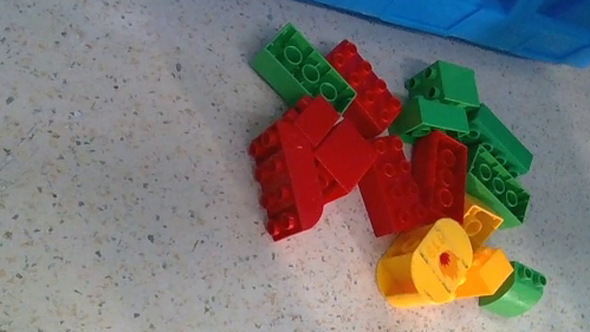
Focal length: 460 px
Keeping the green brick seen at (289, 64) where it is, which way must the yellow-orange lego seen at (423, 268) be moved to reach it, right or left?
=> left
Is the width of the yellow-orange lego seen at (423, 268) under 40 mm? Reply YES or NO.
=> NO
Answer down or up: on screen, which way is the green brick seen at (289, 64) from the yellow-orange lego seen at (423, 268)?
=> up
